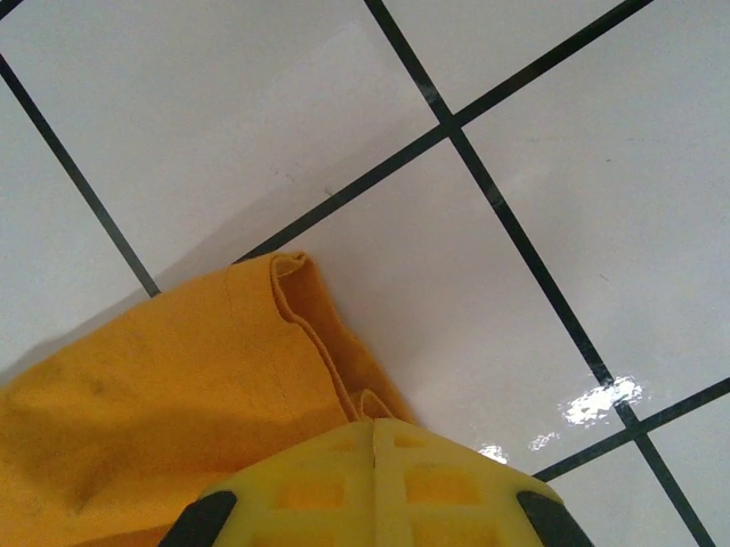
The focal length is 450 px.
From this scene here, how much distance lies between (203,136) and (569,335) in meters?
0.12

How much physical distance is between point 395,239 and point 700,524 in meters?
0.12

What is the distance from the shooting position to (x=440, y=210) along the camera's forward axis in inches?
4.86

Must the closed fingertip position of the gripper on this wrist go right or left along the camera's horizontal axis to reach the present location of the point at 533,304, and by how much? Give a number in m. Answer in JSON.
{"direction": "right", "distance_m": 0.044}

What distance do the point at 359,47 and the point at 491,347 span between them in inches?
3.52

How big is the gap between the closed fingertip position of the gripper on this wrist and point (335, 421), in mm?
32

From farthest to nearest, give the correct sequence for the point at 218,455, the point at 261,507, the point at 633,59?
1. the point at 218,455
2. the point at 633,59
3. the point at 261,507

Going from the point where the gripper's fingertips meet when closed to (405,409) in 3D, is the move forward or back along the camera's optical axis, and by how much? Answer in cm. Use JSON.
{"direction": "forward", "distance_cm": 3.9}

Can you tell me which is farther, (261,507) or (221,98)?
(221,98)

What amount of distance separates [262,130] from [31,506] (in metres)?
0.14

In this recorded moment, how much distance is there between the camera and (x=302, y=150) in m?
0.12

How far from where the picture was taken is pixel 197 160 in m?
0.13

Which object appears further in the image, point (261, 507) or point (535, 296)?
point (535, 296)

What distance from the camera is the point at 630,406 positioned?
0.12 m

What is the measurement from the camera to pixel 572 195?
119mm

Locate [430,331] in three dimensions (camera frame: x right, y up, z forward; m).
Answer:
(0.019, -0.015, 0.129)

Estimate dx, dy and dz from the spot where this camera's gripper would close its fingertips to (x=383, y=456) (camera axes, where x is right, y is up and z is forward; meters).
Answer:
(0.001, 0.005, -0.020)

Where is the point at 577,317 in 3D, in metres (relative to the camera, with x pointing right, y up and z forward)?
(0.059, -0.011, 0.123)

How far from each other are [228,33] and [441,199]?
0.245 feet

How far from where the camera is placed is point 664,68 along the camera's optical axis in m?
0.11

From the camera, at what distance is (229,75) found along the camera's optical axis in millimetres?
125

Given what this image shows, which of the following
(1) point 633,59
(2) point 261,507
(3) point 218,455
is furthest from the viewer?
(3) point 218,455

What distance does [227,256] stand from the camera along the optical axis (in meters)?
0.13

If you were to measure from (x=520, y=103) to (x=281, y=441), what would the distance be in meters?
0.11

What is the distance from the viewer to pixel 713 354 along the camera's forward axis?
0.395 ft

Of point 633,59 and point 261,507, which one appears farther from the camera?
point 633,59

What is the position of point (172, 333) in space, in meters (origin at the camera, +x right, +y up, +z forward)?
(-0.054, -0.015, 0.126)
